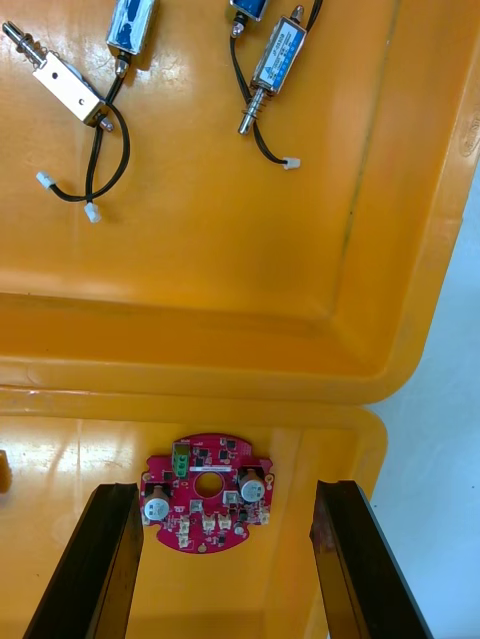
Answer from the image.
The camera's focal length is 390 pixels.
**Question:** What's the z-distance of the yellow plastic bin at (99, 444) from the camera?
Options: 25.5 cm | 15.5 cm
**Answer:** 25.5 cm

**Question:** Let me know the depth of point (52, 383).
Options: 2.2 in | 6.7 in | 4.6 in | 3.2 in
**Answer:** 6.7 in

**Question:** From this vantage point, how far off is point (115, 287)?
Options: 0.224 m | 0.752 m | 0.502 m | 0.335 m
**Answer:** 0.224 m

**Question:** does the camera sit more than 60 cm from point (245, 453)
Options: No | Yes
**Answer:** No

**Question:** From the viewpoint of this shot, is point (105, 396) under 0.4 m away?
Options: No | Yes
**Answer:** Yes

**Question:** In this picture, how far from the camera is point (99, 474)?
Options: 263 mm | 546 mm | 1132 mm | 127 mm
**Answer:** 263 mm

